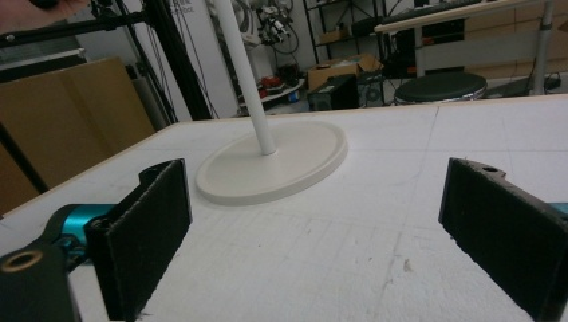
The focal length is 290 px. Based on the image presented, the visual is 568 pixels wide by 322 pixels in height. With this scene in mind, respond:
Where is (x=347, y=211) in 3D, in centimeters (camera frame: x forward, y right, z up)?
(25.9, 5.7, -4.5)

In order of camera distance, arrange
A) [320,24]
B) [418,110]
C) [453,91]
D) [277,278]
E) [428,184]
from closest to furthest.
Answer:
1. [277,278]
2. [428,184]
3. [418,110]
4. [453,91]
5. [320,24]

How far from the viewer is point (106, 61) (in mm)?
1901

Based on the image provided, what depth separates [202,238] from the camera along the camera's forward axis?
281 millimetres

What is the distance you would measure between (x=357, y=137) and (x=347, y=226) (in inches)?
6.91

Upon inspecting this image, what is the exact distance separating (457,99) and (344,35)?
2.185m

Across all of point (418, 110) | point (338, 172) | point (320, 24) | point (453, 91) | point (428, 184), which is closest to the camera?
point (428, 184)

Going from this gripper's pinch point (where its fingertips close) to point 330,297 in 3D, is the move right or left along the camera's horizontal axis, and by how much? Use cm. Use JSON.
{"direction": "right", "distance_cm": 2.1}

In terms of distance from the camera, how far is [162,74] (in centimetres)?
151.9

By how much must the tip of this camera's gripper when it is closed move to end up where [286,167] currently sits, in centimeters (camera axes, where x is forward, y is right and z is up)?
(23.0, -0.6, -0.1)

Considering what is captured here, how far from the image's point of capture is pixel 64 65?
1915mm

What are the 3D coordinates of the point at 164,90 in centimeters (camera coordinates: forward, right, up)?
(146.8, -60.3, 35.4)

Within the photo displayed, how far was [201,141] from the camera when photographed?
1.831 ft

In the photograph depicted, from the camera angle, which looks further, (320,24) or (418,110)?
(320,24)

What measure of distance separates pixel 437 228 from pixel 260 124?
0.773ft

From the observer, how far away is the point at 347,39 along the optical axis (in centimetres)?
291.6

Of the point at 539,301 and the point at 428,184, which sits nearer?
the point at 539,301

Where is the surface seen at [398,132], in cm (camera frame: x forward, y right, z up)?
(37.2, 14.7, 3.6)

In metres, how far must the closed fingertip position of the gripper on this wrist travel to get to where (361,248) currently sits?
0.129

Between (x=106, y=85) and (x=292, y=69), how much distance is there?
182.2cm

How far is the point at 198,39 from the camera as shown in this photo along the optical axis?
2.256 meters

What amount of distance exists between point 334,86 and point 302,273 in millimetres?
1743

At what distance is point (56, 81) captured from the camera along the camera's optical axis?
5.399 feet

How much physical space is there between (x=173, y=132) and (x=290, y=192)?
0.470 m

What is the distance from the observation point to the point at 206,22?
7.687 feet

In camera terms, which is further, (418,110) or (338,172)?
(418,110)

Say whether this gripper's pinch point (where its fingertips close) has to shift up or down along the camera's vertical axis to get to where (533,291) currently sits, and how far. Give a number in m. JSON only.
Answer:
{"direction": "down", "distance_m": 0.023}
